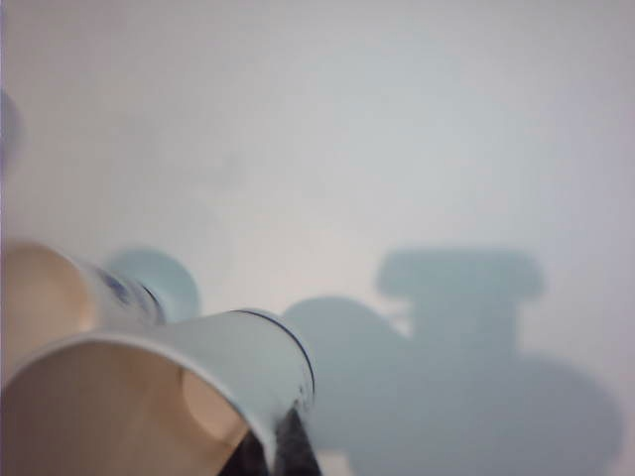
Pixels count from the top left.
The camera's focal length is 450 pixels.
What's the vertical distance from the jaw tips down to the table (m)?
0.166
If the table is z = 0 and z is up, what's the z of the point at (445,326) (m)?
0.000
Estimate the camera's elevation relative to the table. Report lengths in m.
0.263
